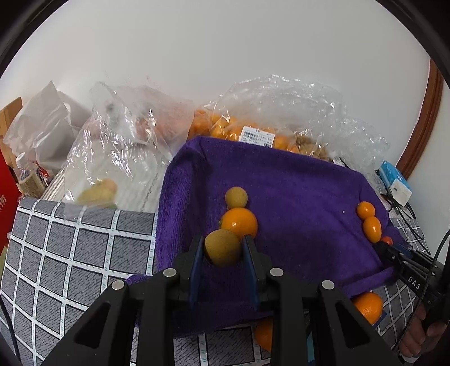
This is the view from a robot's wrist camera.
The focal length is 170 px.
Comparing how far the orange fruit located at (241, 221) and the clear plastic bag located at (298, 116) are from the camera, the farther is the clear plastic bag.
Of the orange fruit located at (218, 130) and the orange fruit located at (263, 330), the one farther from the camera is the orange fruit located at (218, 130).
